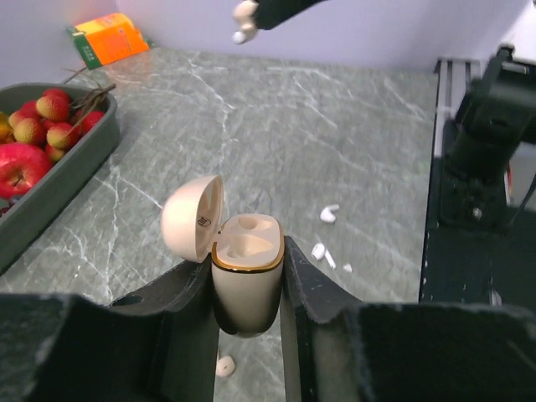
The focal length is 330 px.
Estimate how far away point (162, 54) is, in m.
0.718
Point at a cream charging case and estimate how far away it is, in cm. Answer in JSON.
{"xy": [244, 246], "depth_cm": 11.4}
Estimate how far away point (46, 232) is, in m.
0.416
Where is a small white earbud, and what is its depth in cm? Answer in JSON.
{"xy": [328, 217], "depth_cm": 38.1}
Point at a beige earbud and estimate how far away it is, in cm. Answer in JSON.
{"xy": [243, 33], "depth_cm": 15.6}
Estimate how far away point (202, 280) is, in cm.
9.2
